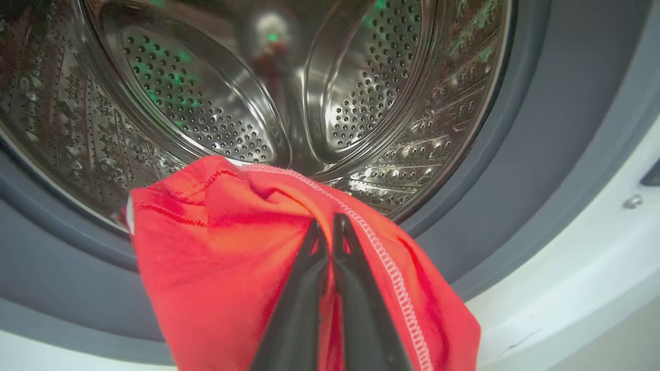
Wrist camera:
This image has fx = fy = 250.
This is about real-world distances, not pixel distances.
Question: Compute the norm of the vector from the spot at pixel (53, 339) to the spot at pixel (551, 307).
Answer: Roughly 302 mm.

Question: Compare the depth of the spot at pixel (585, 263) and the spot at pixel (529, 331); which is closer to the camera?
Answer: Going with the spot at pixel (585, 263).

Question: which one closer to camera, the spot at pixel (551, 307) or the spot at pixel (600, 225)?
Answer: Pretty sure it's the spot at pixel (600, 225).

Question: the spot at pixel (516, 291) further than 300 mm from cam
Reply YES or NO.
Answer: NO

